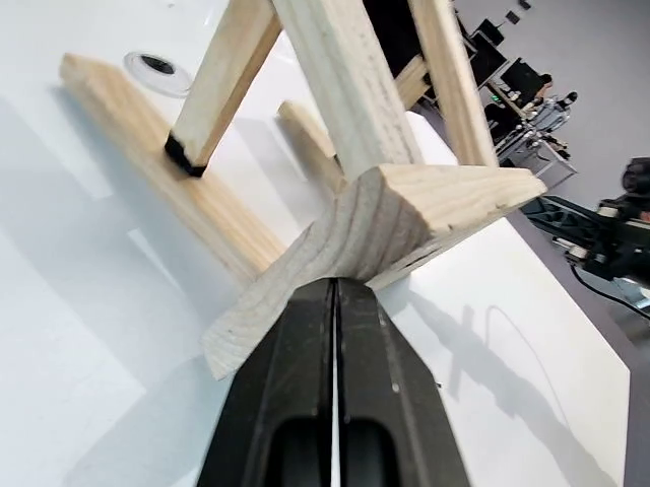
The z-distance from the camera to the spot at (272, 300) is 11.8 centimeters.
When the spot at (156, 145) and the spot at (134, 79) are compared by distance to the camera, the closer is the spot at (156, 145).
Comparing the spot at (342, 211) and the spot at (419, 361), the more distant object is the spot at (342, 211).
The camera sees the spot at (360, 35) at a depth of 11.6 centimeters.
